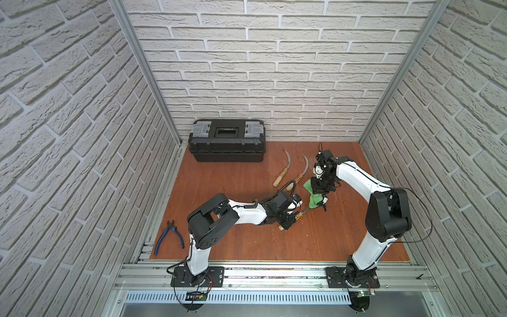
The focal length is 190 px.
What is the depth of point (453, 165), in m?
0.664
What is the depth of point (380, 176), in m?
1.070
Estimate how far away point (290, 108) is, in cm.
109.5
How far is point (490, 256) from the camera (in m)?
0.564
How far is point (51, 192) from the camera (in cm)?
49.9
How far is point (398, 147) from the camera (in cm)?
93.5
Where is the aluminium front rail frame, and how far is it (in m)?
(250, 289), 0.741 m
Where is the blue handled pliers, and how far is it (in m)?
(169, 226), 0.872 m
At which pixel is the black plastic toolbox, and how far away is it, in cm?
(210, 140), 99.7 cm
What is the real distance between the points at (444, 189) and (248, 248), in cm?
78.6
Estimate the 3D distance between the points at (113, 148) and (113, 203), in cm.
20.4
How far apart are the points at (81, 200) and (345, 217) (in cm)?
102.5
